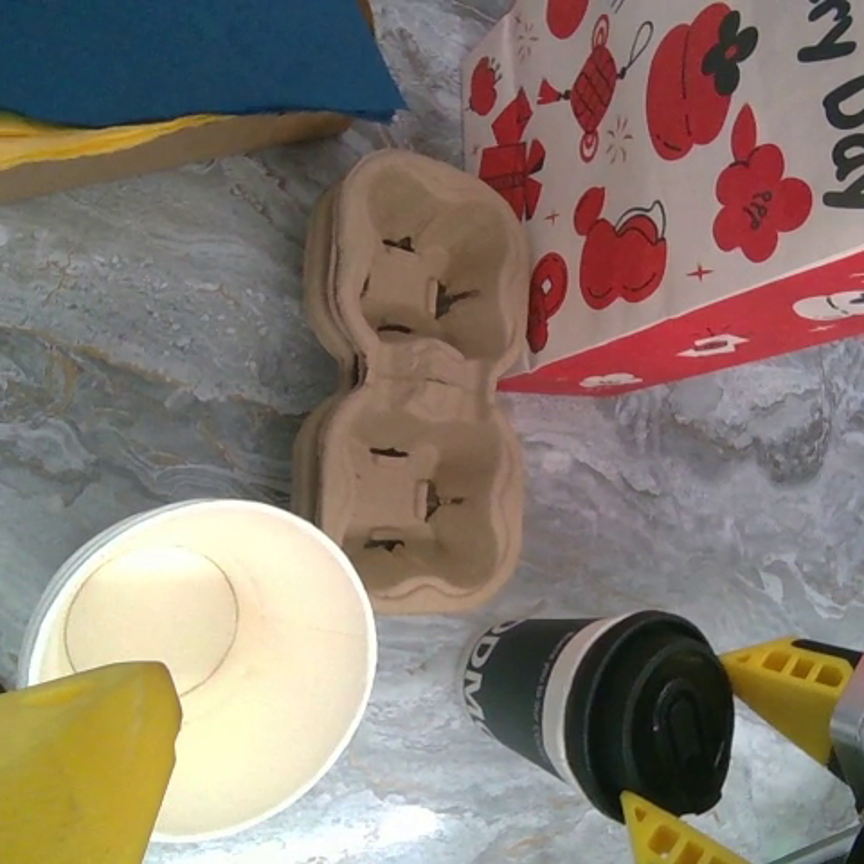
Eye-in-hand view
Prompt: Relative to the black lid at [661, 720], is the camera's pointing error a leftward one?
Response: Yes.

Prompt: For the slowest grab of the black lid, should the gripper parked at the right or left edge of the picture be used?
Response: Left.

